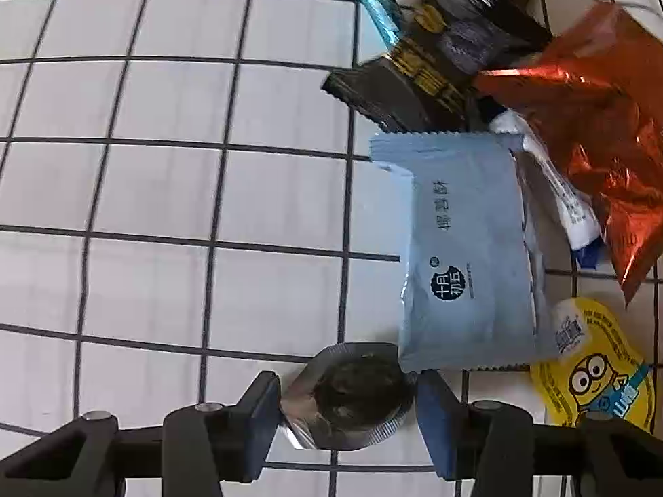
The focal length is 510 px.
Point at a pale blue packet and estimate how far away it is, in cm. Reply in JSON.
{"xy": [468, 244], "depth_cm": 16.9}
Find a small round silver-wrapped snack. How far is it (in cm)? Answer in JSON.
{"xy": [353, 404], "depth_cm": 14.8}
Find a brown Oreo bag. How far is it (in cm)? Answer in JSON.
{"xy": [617, 128], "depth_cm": 14.5}
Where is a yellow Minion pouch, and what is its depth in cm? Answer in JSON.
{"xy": [597, 373], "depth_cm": 17.8}
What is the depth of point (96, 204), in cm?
17.3
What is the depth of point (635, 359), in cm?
18.1
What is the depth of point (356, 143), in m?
0.191
